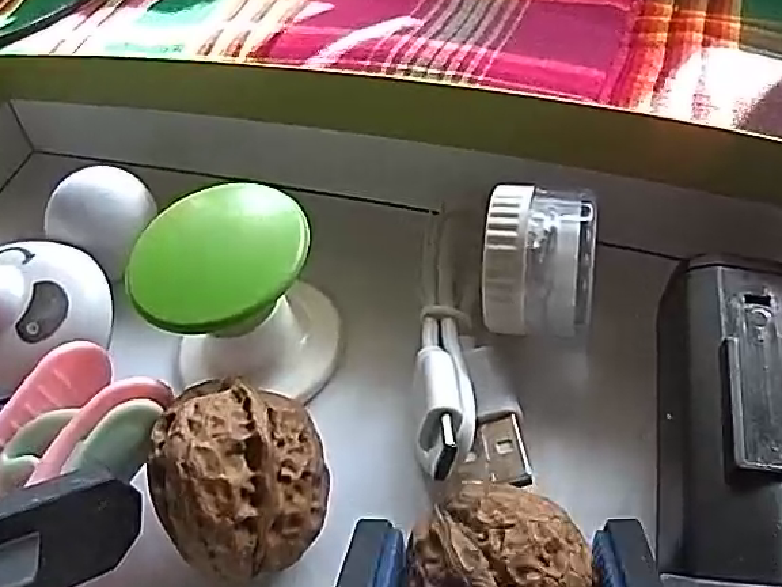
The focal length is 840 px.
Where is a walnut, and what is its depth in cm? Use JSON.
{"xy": [234, 470], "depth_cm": 11.7}
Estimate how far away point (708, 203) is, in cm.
15.2
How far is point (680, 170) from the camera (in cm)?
14.9
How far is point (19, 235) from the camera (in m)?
0.187
